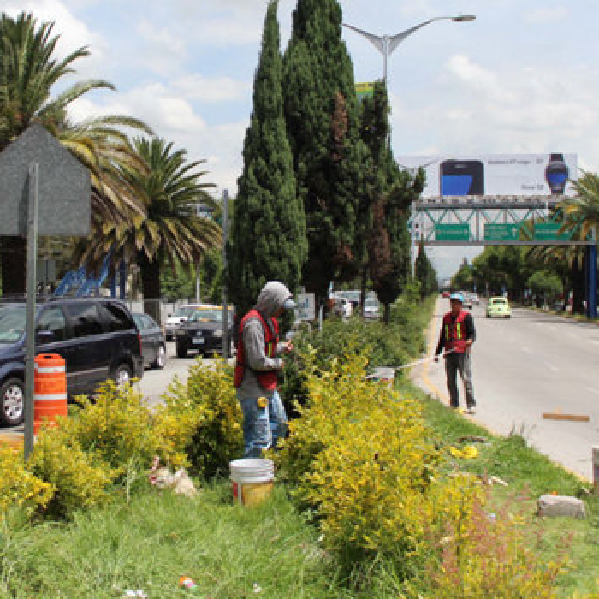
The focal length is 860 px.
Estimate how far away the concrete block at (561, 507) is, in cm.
600.0
